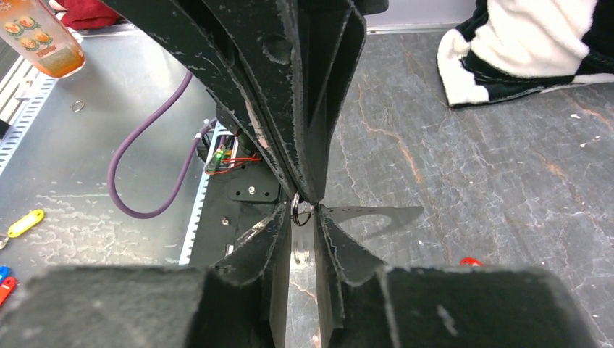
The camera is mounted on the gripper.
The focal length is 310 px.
Please report the distance between the lens and pixel (413, 196).
Roughly 0.396 m.
Who's closer to the camera, pixel (313, 154) or pixel (40, 127)?
The closer one is pixel (313, 154).
Say the depth of pixel (85, 112).
Approximately 0.531 m.
